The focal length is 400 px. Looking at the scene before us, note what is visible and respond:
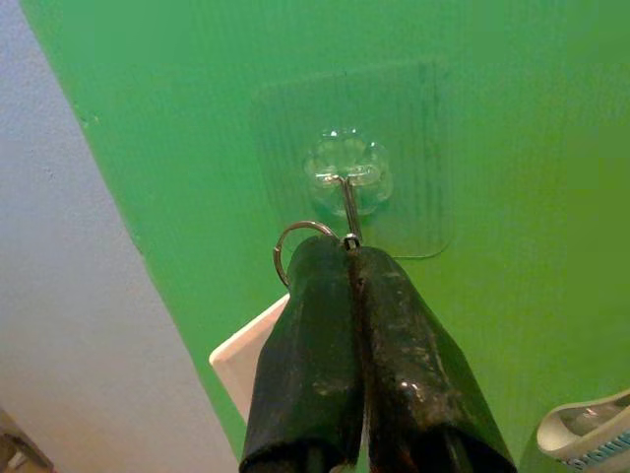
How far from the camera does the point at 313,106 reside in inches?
4.63

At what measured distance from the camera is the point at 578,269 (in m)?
0.110

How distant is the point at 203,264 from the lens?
17.4cm

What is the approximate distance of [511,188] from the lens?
0.348 ft

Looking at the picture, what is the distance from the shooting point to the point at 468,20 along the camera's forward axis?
94 mm

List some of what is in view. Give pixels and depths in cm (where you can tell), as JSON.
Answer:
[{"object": "clear adhesive hook", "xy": [346, 183]}, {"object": "green board", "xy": [511, 149], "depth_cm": 10.2}, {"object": "thin metal key ring", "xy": [296, 242]}, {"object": "flat white tag", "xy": [246, 360]}]

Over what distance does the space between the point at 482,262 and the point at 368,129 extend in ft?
0.173

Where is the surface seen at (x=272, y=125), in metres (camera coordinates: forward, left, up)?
(0.126, 0.014, 0.033)

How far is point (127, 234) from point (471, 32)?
0.169 metres

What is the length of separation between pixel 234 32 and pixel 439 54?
59 mm

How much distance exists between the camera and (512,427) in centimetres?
14.8

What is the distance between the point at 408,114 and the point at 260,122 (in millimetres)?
47

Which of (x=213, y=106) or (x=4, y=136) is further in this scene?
(x=4, y=136)

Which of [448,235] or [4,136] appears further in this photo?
[4,136]

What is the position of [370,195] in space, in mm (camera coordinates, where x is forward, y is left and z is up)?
(121, -17, 11)

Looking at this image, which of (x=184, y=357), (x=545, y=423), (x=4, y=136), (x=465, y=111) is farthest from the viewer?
(x=184, y=357)

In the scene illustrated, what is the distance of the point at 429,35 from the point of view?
9.8cm

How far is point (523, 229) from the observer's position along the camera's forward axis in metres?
0.110
